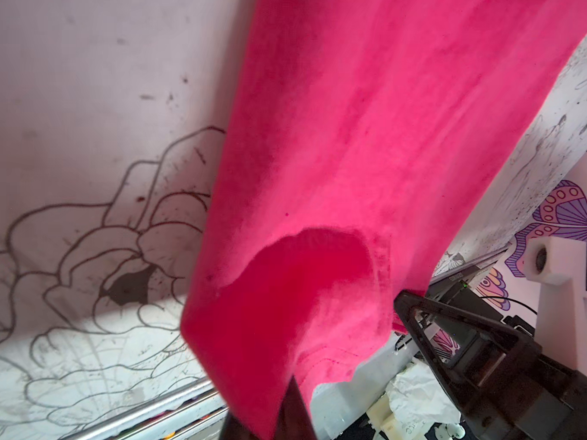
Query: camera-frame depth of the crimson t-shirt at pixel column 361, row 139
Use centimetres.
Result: 8.7 centimetres.
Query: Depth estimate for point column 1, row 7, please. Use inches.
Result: 1.6 inches.
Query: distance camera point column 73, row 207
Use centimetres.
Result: 6.3 centimetres.
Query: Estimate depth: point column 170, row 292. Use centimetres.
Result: 9.9 centimetres.
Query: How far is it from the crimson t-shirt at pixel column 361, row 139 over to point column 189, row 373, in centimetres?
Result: 12.8 centimetres.
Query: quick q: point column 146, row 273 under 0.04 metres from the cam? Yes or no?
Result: No.
